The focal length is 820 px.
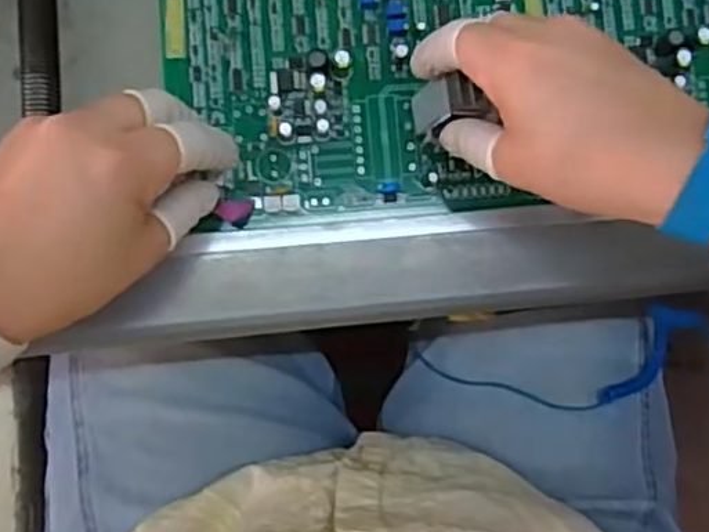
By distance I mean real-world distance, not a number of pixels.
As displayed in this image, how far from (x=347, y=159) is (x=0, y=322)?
17.3 cm

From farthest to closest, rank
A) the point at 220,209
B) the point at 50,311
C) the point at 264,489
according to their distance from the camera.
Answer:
the point at 264,489 > the point at 220,209 > the point at 50,311

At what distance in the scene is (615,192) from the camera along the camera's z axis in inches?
11.82

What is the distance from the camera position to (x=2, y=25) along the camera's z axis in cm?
50.5

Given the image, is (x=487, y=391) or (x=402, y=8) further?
(x=487, y=391)

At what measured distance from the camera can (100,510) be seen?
1.719 feet

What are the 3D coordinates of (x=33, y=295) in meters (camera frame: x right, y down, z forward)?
(-0.113, 0.010, 0.300)

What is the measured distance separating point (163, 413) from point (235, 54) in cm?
24.5

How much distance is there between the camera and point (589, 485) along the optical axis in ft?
1.693

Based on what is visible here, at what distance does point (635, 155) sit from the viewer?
293 millimetres

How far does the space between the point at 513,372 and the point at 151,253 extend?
11.74 inches

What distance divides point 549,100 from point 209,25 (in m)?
0.184

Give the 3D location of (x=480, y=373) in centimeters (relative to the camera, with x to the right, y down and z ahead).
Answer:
(8.6, 7.3, 56.2)

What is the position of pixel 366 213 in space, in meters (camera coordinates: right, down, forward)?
(0.006, -0.026, 0.396)

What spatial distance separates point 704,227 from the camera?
29.0 cm

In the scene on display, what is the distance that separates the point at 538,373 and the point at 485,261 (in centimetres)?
18.0

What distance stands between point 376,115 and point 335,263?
7.7 centimetres

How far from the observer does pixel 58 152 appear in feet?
0.970

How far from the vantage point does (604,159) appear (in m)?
0.298

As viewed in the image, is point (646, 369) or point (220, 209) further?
point (646, 369)

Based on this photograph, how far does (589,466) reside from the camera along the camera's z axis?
0.520m

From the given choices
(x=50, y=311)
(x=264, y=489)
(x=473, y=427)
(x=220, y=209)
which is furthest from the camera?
(x=473, y=427)

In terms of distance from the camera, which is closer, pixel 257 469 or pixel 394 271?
pixel 394 271
